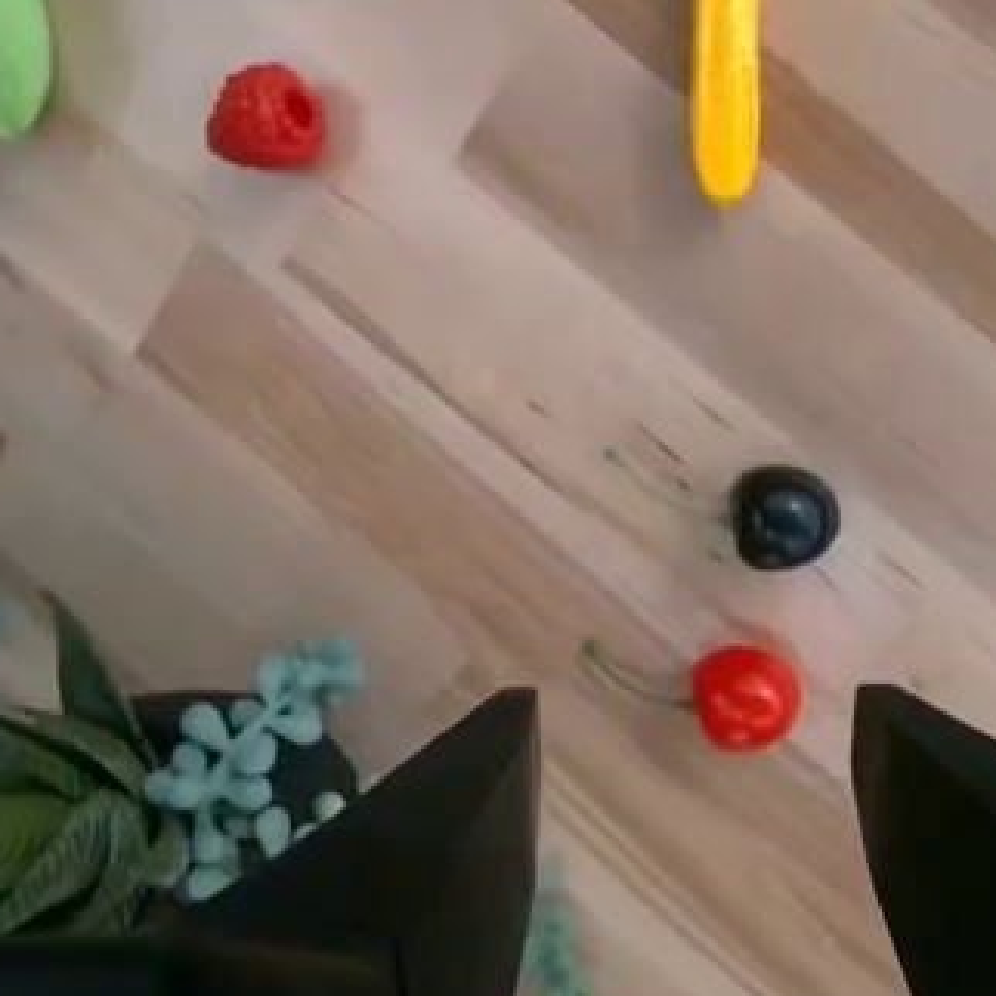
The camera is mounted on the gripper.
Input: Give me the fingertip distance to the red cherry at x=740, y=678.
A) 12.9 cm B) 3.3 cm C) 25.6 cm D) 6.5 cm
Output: A
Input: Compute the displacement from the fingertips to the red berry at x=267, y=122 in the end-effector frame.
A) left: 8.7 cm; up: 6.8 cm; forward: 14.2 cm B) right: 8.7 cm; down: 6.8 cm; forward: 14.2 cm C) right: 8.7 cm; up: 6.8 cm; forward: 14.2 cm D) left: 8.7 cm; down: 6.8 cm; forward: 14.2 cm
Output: A
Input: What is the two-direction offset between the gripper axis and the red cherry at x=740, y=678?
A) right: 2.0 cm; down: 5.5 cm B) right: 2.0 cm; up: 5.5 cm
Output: A
